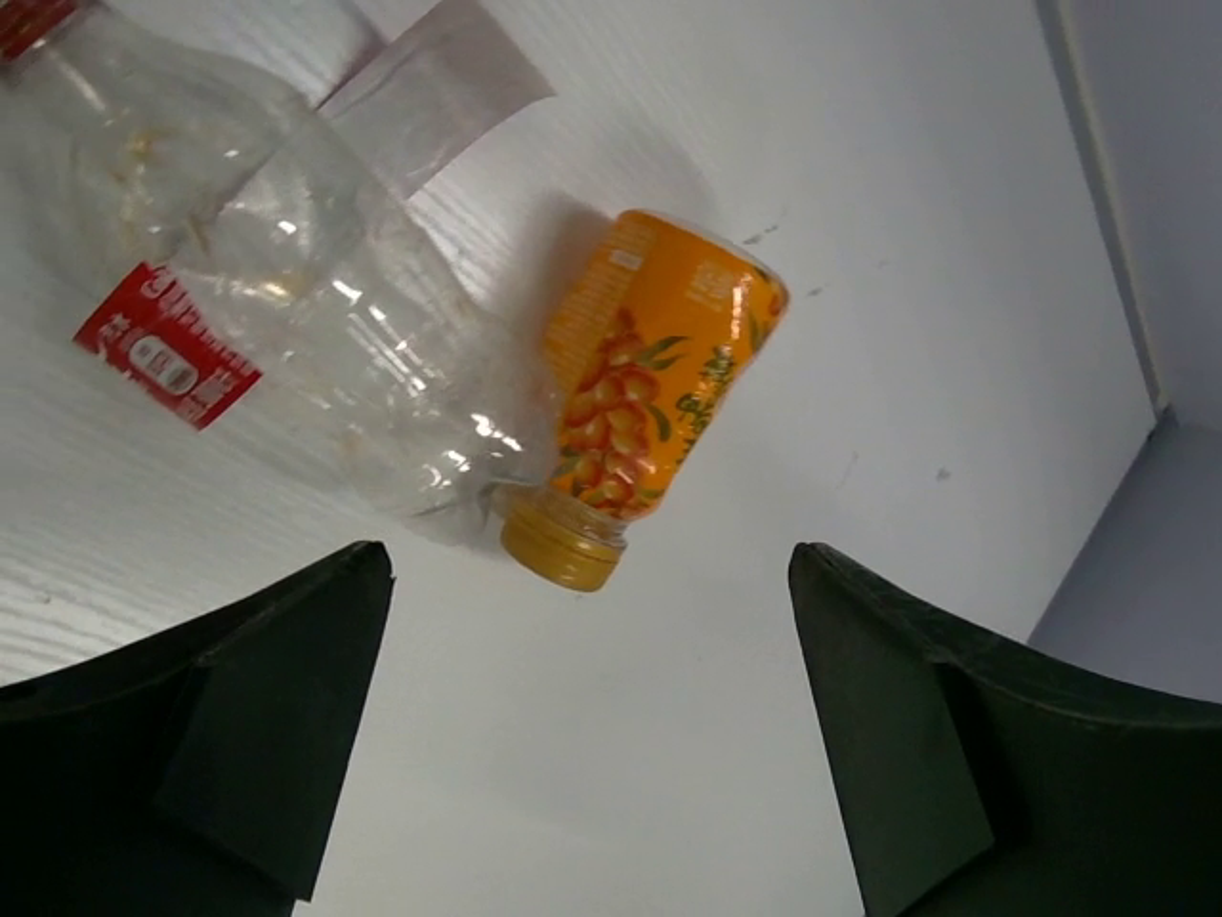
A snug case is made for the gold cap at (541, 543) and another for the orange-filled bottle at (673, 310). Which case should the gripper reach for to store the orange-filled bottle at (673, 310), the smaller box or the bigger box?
the bigger box
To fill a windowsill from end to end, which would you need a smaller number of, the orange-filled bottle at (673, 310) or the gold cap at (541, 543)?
the orange-filled bottle
